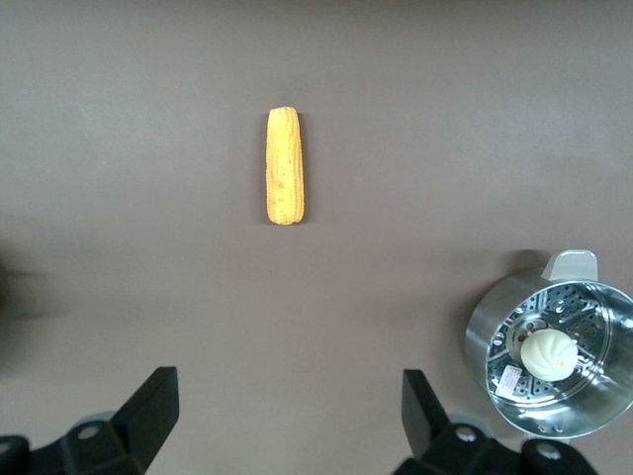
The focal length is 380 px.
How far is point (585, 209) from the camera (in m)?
0.570
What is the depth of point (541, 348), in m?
0.543
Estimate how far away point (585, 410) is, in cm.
56.4
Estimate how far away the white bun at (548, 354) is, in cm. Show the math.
Real size ~ 7.4 cm
Opposite edges: (537, 378), (560, 332)
Size in the image = sqrt((560 - 537)**2 + (378 - 332)**2) = 51 px
Depth = focal length * real size / size in the image = 380 * 7.4 / 51 = 55.1 cm
